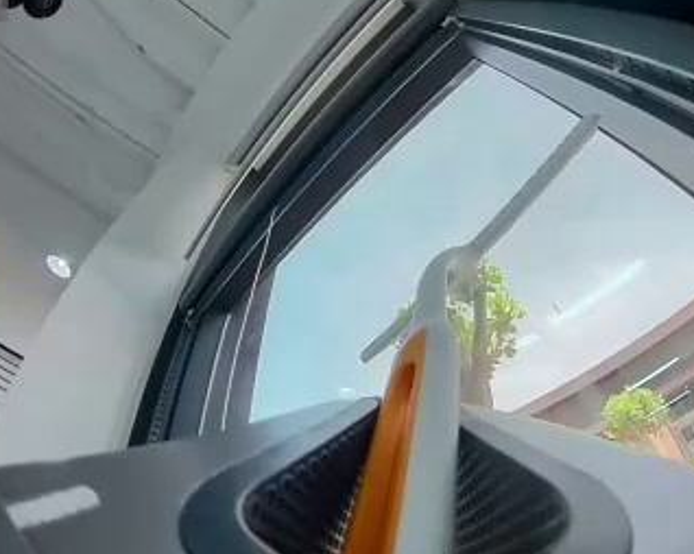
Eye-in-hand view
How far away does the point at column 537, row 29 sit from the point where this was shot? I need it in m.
0.159 m

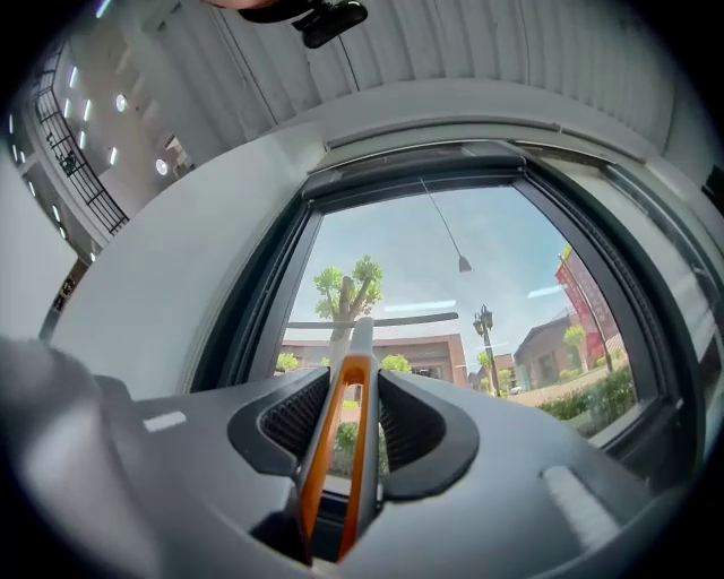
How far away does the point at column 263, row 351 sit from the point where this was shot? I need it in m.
0.305 m

